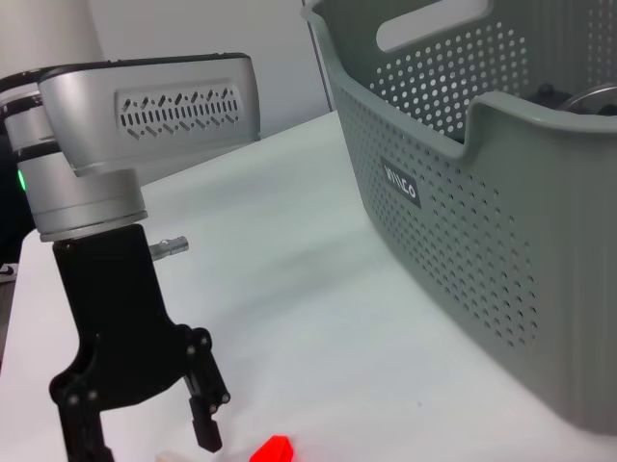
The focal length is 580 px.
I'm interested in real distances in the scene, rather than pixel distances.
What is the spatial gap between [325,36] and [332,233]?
0.598ft

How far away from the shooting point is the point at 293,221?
57.1cm

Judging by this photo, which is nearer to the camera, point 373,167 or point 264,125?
point 373,167

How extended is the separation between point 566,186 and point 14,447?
40.3cm

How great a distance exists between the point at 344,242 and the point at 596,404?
0.265 m

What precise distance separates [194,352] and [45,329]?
28.2 centimetres

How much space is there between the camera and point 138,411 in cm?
41.8

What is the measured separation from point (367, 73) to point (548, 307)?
31.0 centimetres

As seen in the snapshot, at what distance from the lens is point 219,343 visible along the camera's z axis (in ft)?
1.489

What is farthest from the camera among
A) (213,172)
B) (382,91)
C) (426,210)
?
(213,172)

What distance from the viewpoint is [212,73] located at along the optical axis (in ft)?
0.914

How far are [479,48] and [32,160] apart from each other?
0.418 meters

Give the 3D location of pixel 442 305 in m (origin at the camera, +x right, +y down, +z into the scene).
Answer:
(0.089, 0.050, 0.406)

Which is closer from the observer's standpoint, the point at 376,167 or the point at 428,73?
the point at 376,167

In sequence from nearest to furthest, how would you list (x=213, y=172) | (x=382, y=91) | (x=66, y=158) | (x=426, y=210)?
1. (x=66, y=158)
2. (x=426, y=210)
3. (x=382, y=91)
4. (x=213, y=172)

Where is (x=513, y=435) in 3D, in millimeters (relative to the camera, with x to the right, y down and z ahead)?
(110, 111, 326)

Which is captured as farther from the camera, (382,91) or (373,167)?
(382,91)

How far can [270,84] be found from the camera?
2.478ft

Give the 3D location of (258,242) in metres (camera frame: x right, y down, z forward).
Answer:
(-0.053, 0.007, 0.558)

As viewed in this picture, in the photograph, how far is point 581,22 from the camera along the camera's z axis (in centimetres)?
52.5

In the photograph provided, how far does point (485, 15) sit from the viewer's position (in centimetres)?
53.3

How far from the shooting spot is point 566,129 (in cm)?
20.5

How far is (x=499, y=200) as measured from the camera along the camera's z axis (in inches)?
10.64
